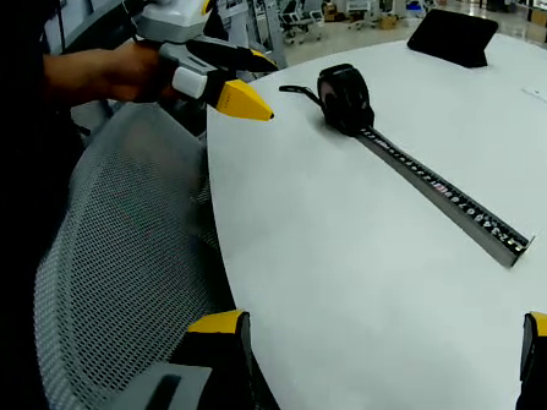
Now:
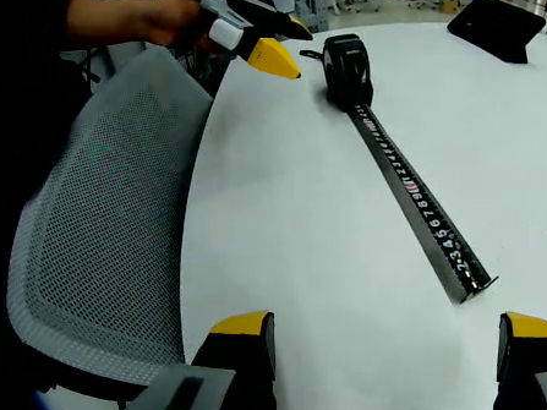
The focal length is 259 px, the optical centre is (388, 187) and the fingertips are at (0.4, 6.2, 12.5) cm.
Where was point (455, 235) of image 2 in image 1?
[490, 216]
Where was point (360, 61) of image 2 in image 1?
[361, 88]
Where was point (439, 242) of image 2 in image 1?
[481, 225]
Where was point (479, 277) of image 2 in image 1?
[519, 241]
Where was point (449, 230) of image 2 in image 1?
[484, 214]
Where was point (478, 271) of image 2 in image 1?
[517, 238]
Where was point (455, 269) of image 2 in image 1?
[501, 241]
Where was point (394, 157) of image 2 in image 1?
[415, 167]
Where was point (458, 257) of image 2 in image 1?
[498, 232]
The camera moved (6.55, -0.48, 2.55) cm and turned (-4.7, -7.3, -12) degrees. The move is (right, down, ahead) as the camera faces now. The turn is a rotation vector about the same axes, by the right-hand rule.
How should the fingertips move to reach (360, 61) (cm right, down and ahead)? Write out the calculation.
Same point in image 1: (361, 88)
Lens distortion: significant, but it mostly cancels in the depth
Corrected for the turn = (361, 88) rotated by (4.7, 7.3, 12) degrees = (418, 63)
Parallax in x = 418 - 360 = 58 px
Pixels from centre = 418 - 388 = 30 px
Depth = (focal length · move right - pixels from centre · move ahead) / parallax = (259 · 6.55 - 30 · 2.55) / 58 = (1696.45 - 76.5) / 58 = 1619.95 / 58 = 27.9 cm
Right of the camera ≈ -3.3 cm
Down from the camera ≈ -14.8 cm
Offset = (right, down, depth) - fingertips = (-3.3, -14.8, 27.9) - (0.4, 6.2, 12.5) = (-3.7, -21.0, 15.4) cm
Between the fingers? no
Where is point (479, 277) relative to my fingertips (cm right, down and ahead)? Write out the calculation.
Same point in image 1: (519, 241)
Lens distortion: too large to triangulate
Estimated depth ≈ 16.5 cm
Right of the camera ≈ 6.3 cm
Down from the camera ≈ 6.3 cm
Offset = (right, down, depth) - fingertips = (6.3, 6.3, 16.5) - (0.4, 6.2, 12.5) = (5.9, 0.1, 4.0) cm
Between the fingers? no
